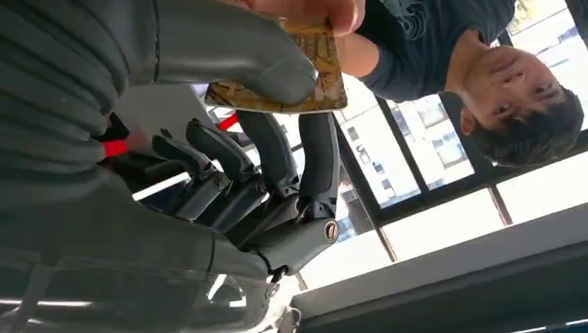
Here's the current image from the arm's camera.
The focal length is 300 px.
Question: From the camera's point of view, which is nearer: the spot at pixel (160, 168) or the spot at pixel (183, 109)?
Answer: spot at pixel (160, 168)

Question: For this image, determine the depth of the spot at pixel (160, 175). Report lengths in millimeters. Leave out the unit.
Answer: 717

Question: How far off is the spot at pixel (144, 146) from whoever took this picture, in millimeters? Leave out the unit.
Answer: 798

